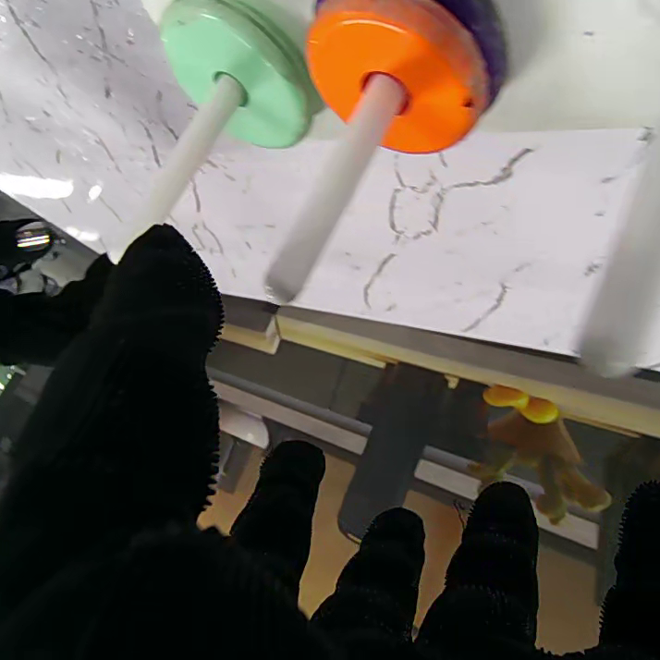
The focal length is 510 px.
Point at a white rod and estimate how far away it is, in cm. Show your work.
Location: (384, 95)
Edges: (275, 301), (393, 79)
Size in the image = √((393 − 275)² + (301 − 79)²) = 251 px
Physical size ≈ 6.4 cm
Distance = focal length × physical size / size in the image = 510 × 6.4 / 251 = 13.0 cm
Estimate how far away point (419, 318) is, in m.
0.448
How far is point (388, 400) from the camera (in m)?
0.735
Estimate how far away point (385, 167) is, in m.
0.269
